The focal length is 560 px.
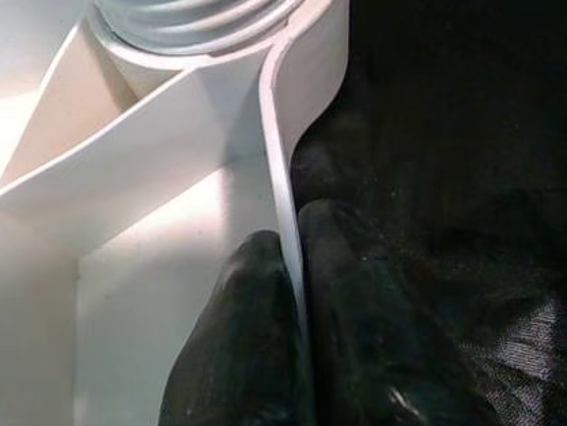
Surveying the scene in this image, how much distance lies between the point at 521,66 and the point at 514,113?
14 mm

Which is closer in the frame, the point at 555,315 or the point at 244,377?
the point at 244,377

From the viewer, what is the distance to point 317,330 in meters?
0.07

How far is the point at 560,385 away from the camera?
0.11 m

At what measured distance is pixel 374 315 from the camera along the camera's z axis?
6.6 centimetres

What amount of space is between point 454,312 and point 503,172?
34 mm

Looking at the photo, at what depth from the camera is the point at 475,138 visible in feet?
0.43

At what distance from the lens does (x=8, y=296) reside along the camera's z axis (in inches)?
4.83

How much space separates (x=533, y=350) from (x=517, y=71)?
0.216ft

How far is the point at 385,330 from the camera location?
6.5cm

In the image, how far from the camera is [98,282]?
14.7 centimetres

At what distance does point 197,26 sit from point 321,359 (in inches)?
2.56

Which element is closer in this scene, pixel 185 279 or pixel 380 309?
pixel 380 309

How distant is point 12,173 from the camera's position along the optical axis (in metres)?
0.14

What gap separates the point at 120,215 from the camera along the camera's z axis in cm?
14.6

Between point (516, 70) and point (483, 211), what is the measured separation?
0.127 ft

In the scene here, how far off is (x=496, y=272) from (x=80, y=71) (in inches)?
4.50

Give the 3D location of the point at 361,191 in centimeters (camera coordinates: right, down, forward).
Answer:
(1.8, -0.5, 13.2)

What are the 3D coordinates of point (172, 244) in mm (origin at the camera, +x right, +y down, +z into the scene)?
(-29, 8, 145)

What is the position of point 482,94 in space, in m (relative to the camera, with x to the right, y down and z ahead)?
(0.048, -0.029, 0.136)
